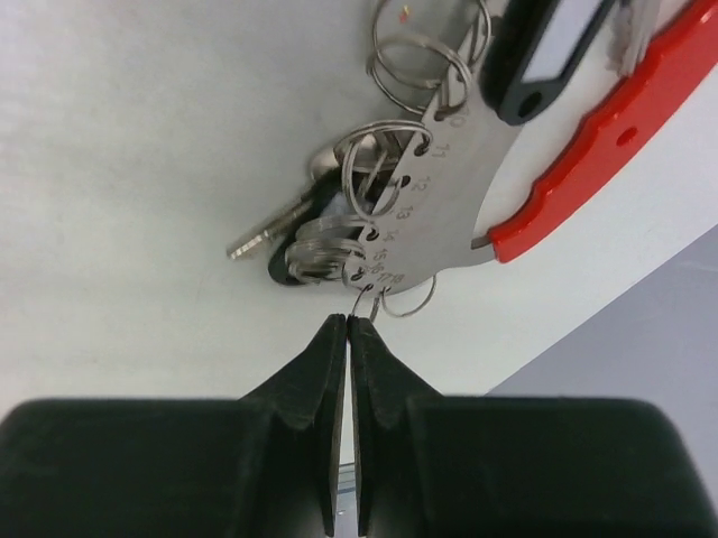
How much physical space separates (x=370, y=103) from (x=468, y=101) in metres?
0.022

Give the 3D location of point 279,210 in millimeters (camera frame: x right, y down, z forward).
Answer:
(-21, -15, 118)

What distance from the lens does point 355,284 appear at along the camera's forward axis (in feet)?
0.490

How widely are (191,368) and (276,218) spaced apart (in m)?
0.079

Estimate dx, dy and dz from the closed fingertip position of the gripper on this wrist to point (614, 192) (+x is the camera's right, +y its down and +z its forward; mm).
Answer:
(101, -47, 18)

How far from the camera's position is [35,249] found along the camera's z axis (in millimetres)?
102

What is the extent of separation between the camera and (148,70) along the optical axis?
0.080 m

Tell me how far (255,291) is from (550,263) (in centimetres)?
13.2

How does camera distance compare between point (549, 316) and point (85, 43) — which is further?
point (549, 316)

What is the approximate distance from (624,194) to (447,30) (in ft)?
0.386

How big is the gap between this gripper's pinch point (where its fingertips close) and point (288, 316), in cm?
2.4

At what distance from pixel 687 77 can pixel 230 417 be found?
146 millimetres

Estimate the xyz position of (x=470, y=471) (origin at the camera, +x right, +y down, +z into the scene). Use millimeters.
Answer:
(8, 14, 30)

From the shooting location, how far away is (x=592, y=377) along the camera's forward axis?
0.306m

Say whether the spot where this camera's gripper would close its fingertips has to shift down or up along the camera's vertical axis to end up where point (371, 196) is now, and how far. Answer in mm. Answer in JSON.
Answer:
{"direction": "up", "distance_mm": 38}

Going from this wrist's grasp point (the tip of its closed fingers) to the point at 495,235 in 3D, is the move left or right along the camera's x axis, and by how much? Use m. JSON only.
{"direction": "right", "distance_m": 0.052}

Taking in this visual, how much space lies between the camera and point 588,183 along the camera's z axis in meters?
0.143

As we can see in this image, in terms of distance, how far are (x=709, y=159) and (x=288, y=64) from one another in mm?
175

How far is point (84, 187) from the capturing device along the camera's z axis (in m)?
0.094

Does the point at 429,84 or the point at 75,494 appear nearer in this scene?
the point at 75,494

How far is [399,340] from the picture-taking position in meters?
0.207

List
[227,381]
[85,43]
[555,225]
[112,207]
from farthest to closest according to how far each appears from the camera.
[227,381] → [555,225] → [112,207] → [85,43]

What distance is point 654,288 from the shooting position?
0.924 feet

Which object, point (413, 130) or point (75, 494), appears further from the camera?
point (413, 130)

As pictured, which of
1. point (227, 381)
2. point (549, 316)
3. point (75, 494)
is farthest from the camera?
point (549, 316)

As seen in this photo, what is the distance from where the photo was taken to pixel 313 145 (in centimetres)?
10.6

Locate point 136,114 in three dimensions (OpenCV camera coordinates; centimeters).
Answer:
(-4.3, -3.0, 8.6)
